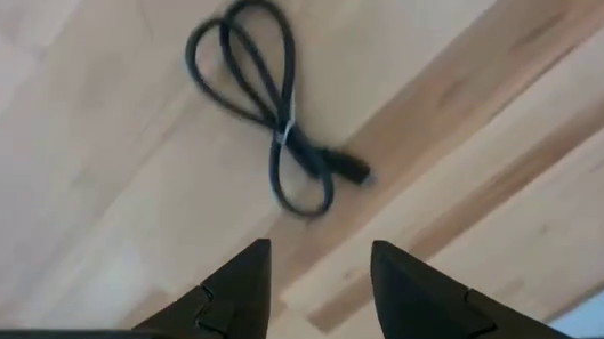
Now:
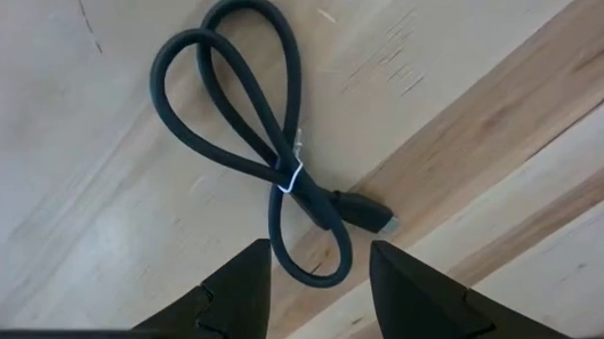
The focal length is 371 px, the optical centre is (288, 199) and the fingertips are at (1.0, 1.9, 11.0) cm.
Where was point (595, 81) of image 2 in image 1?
[530, 59]
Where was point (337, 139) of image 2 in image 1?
[324, 103]
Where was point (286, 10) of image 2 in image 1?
[284, 5]
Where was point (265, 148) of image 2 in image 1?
[268, 107]
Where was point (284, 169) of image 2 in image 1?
[282, 122]
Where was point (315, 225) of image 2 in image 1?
[310, 178]
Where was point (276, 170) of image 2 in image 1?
[276, 128]
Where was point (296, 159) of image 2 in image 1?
[291, 115]
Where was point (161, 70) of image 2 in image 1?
[193, 46]
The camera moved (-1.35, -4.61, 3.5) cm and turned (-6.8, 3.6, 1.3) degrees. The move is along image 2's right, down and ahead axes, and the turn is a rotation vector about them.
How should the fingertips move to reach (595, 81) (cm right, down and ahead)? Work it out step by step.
Same point in image 1: (530, 59)
Lens distortion: small
Without the rotation = (530, 59) rotated by (6.8, -3.6, -1.3) degrees = (506, 7)
Shift in x = 506 - 595 = -89 px
Pixels from centre = 506 - 288 = 218 px
Depth = (focal length * move right - pixels from centre * move ahead) / shift = (371 * (-1.35) - 218 * 3.5) / (-89) = (-500.85 - 763) / (-89) = -1263.85 / (-89) = 14.2 cm
Right of the camera ~ 11.9 cm
Down from the camera ~ -4.6 cm
Offset = (right, down, depth) - fingertips = (11.9, -4.6, 14.2) - (1.0, 1.9, 11.0) = (10.9, -6.5, 3.2) cm
Between the fingers? no
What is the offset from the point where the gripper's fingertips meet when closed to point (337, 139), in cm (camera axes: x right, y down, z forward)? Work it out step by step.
Same point in image 1: (324, 103)
Lens distortion: small
Without the rotation = (324, 103) rotated by (6.8, -3.6, -1.3) degrees = (299, 54)
Shift in y = 54 - 139 = -85 px
Pixels from centre = 54 - 199 = -145 px
Depth = (focal length * move down - pixels from centre * move ahead) / shift = (371 * (-4.61) - (-145) * 3.5) / (-85) = (-1710.31 - (-507.5)) / (-85) = -1202.81 / (-85) = 14.2 cm
Right of the camera = (x - centre x) * depth / focal length = (337 - 288) * 14.2 / 371 = 1.9 cm
Down from the camera = (y - centre y) * depth / focal length = (139 - 199) * 14.2 / 371 = -2.3 cm
Offset = (right, down, depth) - fingertips = (1.9, -2.3, 14.2) - (1.0, 1.9, 11.0) = (0.9, -4.2, 3.2) cm
Between the fingers? no
